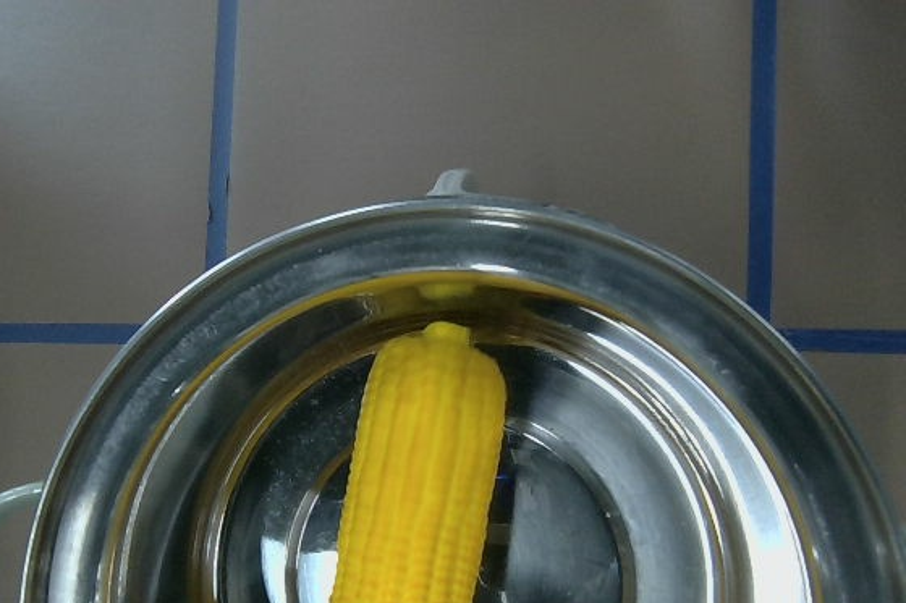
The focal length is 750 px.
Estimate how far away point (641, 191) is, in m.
0.328
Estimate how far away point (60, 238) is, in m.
0.365
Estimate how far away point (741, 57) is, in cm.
32.5
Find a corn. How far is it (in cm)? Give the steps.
Pixel: (429, 432)
Opposite edges: (338, 541), (477, 565)
Size in pixels = sqrt((477 - 338)**2 + (565 - 541)**2) = 141 px
Real size ~ 4.6 cm
Distance = focal length * real size / size in pixels = 750 * 4.6 / 141 = 24.5 cm
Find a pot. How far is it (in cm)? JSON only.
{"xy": [696, 497], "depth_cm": 25.4}
